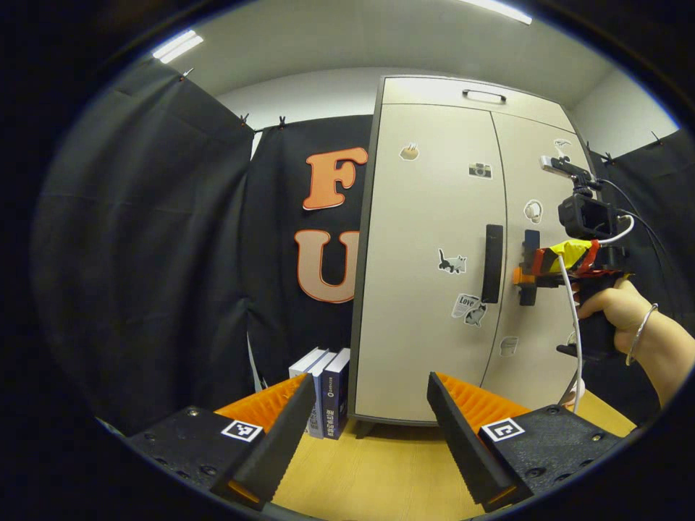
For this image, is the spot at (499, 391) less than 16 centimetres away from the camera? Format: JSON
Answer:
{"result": false}
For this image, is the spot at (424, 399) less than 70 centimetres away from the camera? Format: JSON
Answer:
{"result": true}
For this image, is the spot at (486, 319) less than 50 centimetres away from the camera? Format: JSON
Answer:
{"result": true}
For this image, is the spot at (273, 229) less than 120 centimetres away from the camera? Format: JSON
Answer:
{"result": true}
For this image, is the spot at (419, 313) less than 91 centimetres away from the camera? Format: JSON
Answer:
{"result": true}
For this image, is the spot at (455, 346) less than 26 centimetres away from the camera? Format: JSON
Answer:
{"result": false}
